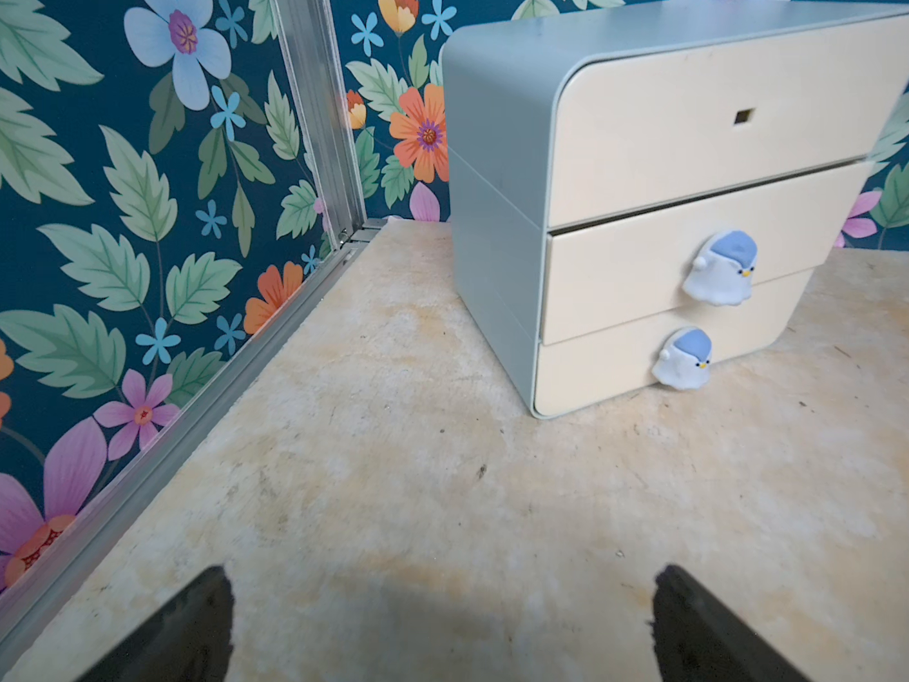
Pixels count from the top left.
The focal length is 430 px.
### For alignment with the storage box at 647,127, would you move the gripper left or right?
right

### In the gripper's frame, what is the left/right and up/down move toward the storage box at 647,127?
right: 7.2 cm, up: 8.2 cm

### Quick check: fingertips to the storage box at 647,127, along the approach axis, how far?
11.3 cm

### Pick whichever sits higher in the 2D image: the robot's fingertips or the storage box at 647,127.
the storage box at 647,127

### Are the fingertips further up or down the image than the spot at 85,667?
up

